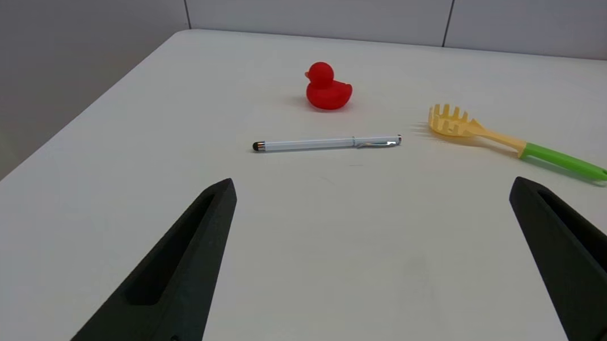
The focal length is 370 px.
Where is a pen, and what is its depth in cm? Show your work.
Position in the image: (327, 143)
Opposite edges: (252, 147), (401, 141)
Apparent size = sqrt((401 - 252)**2 + (147 - 141)**2) = 149 px
True size ~ 14.0 cm
Distance = focal length * true size / apparent size = 370 * 14.0 / 149 = 34.8 cm
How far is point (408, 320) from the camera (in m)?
0.21
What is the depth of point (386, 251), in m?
0.25
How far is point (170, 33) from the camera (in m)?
0.57
